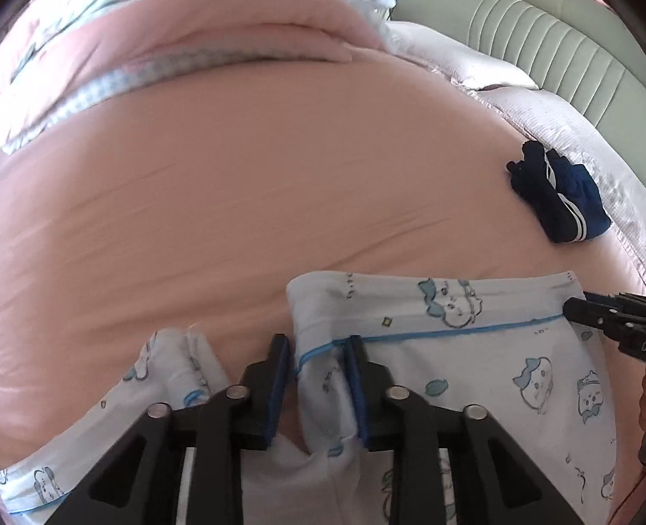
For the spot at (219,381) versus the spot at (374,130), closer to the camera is the spot at (219,381).
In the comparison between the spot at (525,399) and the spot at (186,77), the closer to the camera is the spot at (525,399).
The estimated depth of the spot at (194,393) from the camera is 3.7 inches.
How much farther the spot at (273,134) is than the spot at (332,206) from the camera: 1.7 inches.
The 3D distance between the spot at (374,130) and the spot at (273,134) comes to 3.8 inches.
